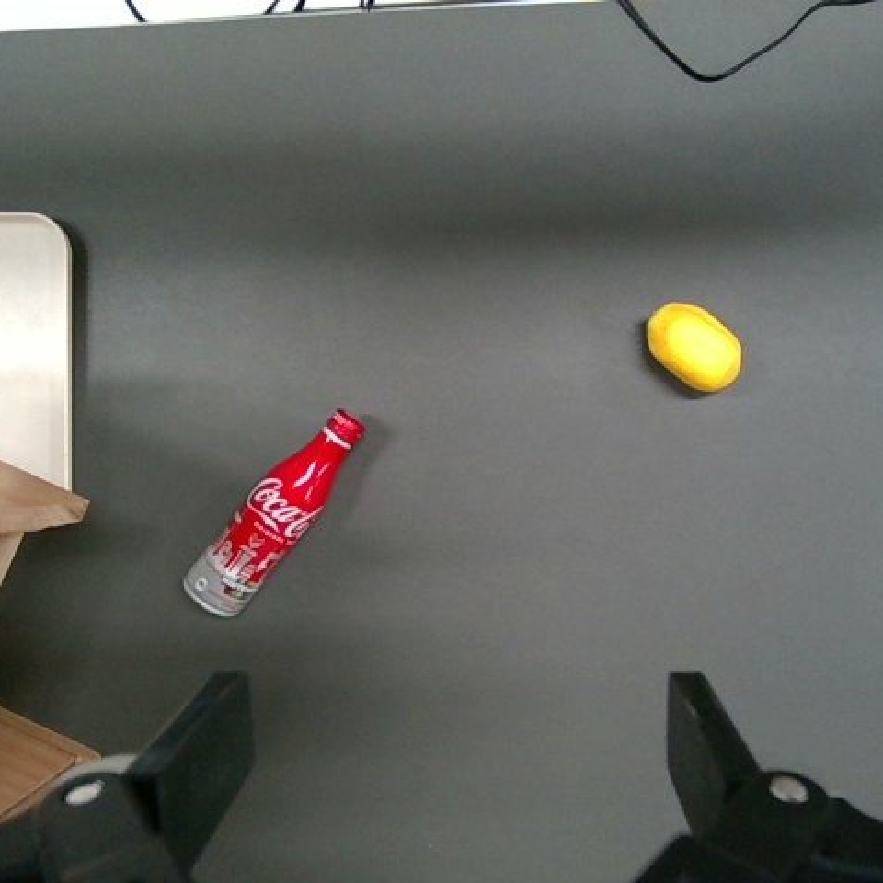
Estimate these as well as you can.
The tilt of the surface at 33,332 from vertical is 90 deg.
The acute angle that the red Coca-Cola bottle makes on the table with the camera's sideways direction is 50 deg.
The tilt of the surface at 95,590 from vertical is 90 deg.
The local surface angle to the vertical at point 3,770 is 2 deg.
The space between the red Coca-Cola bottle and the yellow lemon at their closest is 0.237 m.
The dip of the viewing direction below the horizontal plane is 84 deg.
